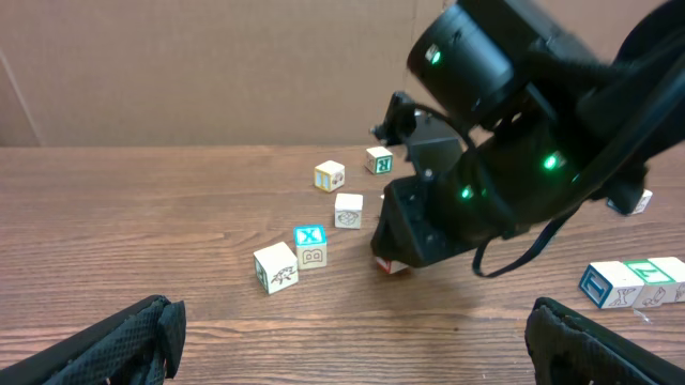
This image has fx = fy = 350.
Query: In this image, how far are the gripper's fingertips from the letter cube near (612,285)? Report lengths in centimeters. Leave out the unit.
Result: 31.2
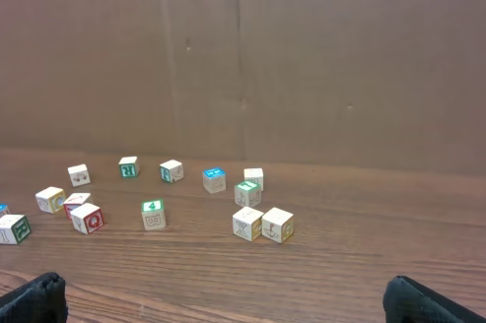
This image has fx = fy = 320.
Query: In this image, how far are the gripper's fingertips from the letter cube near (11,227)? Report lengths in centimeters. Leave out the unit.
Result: 43.8
